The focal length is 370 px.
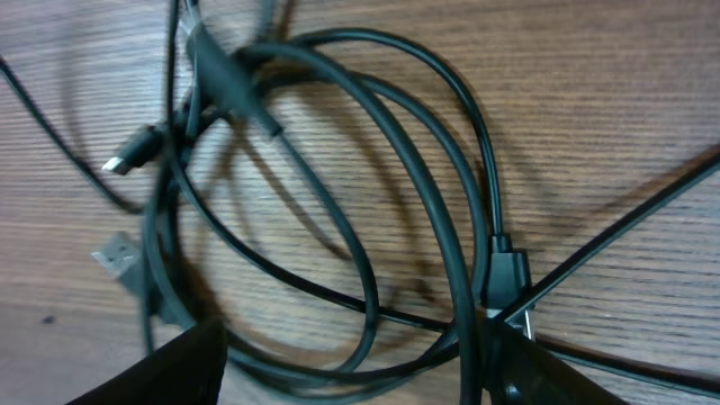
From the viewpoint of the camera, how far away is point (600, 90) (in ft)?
0.329

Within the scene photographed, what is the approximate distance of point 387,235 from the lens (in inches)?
4.82

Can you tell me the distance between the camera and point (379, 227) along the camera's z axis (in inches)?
4.83

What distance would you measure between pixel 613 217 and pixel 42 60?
0.212m

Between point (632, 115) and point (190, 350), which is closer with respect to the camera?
point (190, 350)

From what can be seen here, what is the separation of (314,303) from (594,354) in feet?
0.305

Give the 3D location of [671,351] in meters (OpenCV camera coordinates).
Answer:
(0.094, 0.045, 0.108)

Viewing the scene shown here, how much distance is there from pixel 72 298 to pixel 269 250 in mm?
104

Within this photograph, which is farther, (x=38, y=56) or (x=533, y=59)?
(x=38, y=56)

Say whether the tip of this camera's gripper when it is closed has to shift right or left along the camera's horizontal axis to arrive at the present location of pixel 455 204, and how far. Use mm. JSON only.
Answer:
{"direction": "right", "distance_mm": 31}

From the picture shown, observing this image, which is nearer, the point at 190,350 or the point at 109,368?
the point at 190,350

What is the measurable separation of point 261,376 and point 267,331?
20 mm

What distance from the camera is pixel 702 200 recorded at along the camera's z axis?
99mm

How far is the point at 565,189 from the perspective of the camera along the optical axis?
0.351 feet

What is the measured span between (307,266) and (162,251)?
6.0 cm

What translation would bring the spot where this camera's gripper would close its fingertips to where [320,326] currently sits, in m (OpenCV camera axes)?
(-0.013, 0.012, 0.040)

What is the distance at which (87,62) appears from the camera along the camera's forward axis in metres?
0.139

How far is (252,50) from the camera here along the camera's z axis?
117 millimetres

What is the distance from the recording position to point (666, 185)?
10.1 centimetres

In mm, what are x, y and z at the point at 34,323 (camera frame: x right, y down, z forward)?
(-154, 58, 173)

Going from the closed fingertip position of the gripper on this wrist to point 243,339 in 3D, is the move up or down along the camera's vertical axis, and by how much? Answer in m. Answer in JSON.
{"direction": "down", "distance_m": 0.020}

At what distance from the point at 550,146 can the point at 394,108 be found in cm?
4.7

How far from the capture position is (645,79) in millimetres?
97

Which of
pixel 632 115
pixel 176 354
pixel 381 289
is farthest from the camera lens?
pixel 381 289

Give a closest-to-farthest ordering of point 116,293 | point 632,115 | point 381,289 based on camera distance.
point 632,115, point 381,289, point 116,293

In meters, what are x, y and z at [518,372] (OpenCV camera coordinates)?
(0.034, 0.036, 0.076)

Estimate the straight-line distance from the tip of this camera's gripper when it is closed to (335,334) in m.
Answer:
0.042
